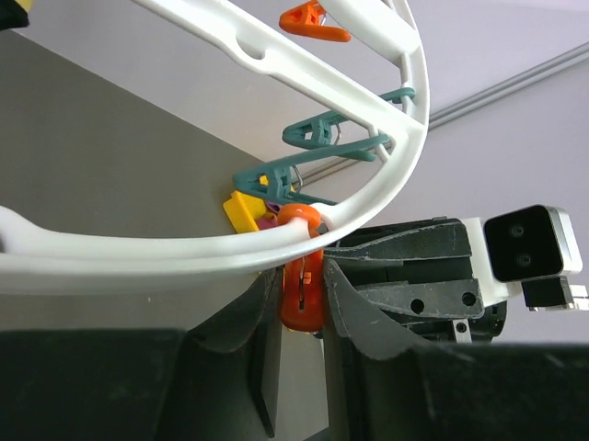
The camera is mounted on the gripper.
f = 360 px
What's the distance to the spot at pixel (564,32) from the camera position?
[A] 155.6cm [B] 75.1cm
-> B
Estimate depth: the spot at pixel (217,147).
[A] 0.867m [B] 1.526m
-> A
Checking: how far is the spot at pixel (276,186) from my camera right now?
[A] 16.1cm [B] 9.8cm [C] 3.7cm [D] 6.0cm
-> A
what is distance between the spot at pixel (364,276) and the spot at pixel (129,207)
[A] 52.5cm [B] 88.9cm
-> A
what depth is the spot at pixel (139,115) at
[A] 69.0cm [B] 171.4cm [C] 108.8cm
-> A
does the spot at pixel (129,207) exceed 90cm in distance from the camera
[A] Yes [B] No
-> B
